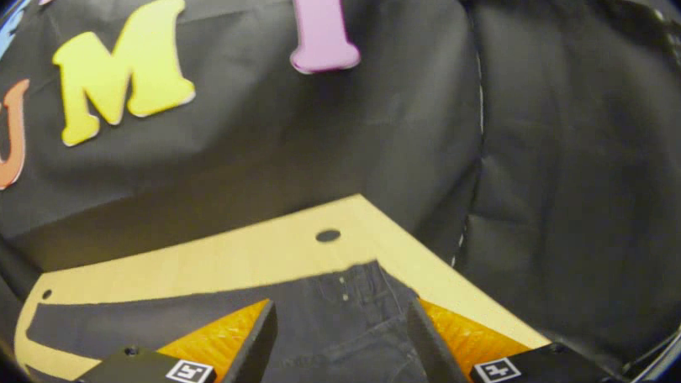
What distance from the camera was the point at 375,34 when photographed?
21.90 inches

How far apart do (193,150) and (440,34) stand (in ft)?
2.354

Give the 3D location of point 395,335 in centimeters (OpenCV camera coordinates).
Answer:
(7.0, 20.8, 29.3)

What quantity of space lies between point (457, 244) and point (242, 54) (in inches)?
35.96

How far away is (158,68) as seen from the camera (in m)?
0.403

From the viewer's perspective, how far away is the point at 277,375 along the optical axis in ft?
0.800

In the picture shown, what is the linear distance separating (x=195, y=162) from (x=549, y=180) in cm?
90.4

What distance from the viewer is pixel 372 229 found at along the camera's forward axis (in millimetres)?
575

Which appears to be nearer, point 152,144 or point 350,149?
point 152,144

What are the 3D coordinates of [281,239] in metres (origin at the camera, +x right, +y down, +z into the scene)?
(-0.133, 0.123, 0.587)

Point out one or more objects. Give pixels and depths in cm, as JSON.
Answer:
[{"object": "waist", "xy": [348, 338], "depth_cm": 29.9}]

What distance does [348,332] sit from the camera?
310 mm

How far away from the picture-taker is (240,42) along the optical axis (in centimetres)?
45.8

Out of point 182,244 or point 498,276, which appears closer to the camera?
point 182,244

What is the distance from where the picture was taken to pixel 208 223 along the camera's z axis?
0.597 metres

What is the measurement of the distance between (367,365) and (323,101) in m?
0.577

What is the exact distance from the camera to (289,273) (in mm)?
461

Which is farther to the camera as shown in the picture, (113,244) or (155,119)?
(113,244)
